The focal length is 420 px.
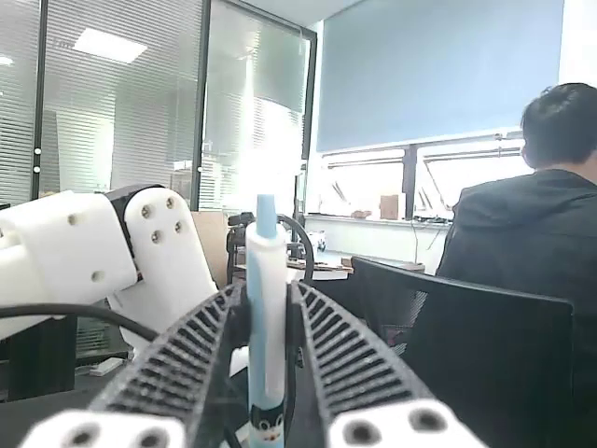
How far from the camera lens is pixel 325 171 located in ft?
10.68

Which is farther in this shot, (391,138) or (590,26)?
(391,138)

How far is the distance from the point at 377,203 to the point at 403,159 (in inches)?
13.72

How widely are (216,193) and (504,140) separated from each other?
172.4cm

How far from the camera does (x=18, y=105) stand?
80.38 inches

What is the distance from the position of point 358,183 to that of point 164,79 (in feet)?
4.74

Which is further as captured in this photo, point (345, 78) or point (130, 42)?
point (345, 78)

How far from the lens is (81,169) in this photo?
224.2 centimetres

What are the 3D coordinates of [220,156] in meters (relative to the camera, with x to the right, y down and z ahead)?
(-0.478, -0.408, 2.795)

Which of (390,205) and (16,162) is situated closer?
(16,162)

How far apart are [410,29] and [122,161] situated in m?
1.89

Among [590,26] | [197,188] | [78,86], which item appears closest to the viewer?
[590,26]

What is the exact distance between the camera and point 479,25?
229.2 cm

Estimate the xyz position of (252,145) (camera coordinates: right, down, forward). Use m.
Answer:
(-0.284, -0.508, 2.949)

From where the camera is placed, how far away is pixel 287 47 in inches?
121.23

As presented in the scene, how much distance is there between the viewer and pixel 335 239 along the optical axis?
312.2 centimetres

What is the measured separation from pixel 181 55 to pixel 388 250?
1765 millimetres

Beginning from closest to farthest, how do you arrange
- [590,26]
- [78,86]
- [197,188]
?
[590,26], [78,86], [197,188]

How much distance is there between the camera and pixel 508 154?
2233 mm

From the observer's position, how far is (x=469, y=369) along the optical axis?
68.6 cm

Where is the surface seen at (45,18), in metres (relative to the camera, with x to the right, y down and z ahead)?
(-1.219, -0.983, 2.083)

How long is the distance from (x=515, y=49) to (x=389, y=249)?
4.309 ft

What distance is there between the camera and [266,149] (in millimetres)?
3028
